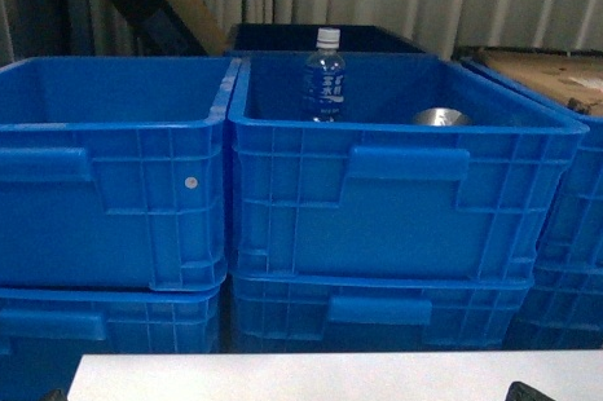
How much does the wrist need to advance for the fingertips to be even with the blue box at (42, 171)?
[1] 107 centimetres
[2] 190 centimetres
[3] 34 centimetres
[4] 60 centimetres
[3] 34 centimetres
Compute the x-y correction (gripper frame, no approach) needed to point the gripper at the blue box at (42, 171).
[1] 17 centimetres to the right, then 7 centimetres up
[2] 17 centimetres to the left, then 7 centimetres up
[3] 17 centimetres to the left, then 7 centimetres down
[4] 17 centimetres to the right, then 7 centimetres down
[3] 17 centimetres to the left, then 7 centimetres down
